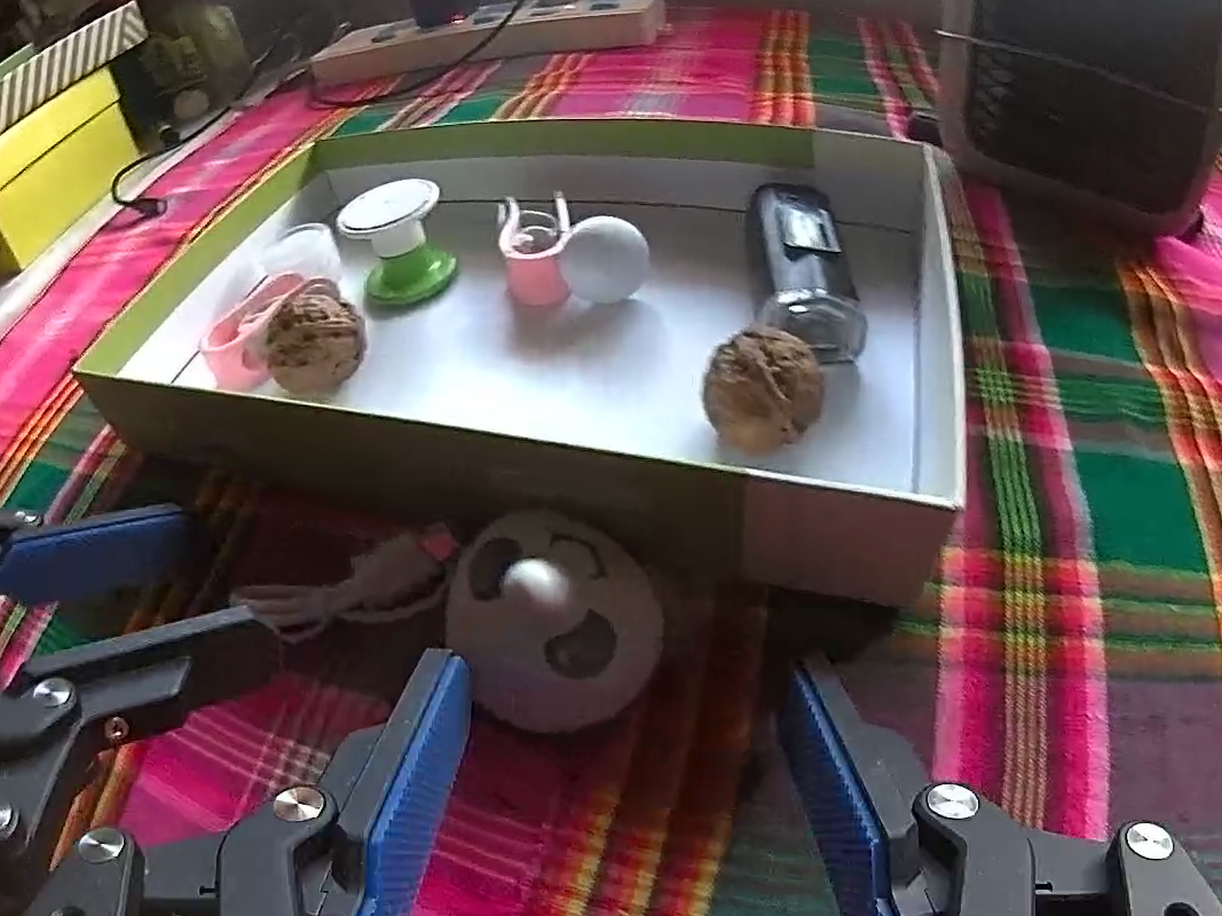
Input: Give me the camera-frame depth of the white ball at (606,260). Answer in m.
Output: The depth is 0.191 meters.
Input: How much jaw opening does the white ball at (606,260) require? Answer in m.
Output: Around 0.025 meters, I'd say.
